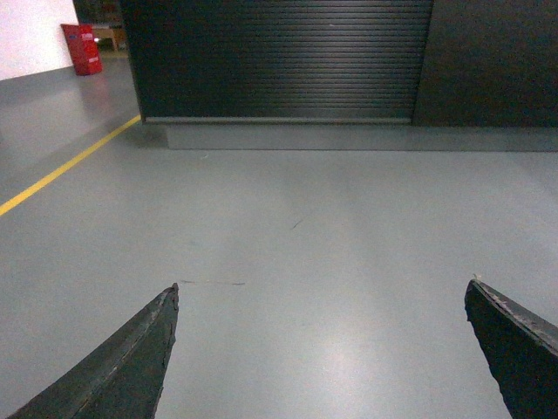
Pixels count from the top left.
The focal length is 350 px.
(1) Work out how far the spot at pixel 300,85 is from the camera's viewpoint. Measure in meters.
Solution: 1.641 m
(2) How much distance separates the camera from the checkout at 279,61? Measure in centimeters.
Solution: 158.8 cm
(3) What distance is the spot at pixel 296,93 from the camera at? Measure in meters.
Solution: 1.662 m
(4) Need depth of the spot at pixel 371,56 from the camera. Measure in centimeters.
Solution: 155.4 cm
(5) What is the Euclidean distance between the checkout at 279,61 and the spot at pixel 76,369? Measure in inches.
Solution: 66.4 in
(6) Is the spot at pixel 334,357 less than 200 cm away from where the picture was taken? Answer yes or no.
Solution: yes
